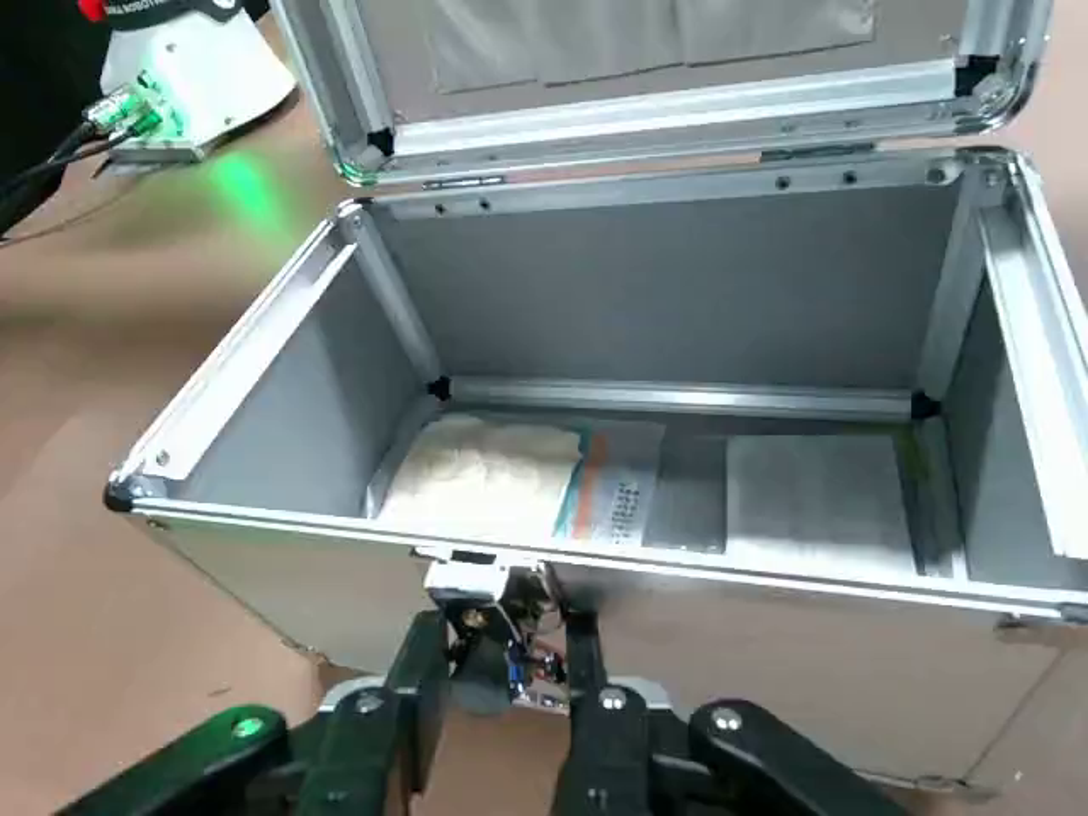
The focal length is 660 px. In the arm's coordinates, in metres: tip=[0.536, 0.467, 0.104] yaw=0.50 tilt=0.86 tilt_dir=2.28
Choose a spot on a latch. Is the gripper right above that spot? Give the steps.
Latch: pixel (492, 585)
Going straight down, the gripper lands at: (510, 641)
Error right in the picture ~ 0.003 m
Error up in the picture ~ 0.002 m
Picture right, in the arm's axes = (cos(yaw), sin(yaw)) = (cos(0.50), sin(0.50)) = (0.878, 0.479)
Picture up, in the arm's axes = (-sin(yaw), cos(yaw)) = (-0.479, 0.878)
Move = error right * picture right + error up * picture up = 0.003 * (0.878, 0.479) + 0.002 * (-0.479, 0.878) = (0.002, 0.003) m
New position = tip + move = (0.536, 0.467) + (0.002, 0.003) = (0.538, 0.470) m
Distance to move = sqrt(0.002**2 + 0.003**2) = 0.004 m
Lined up (within 0.02 m)? 0.004 < 0.02, so yes
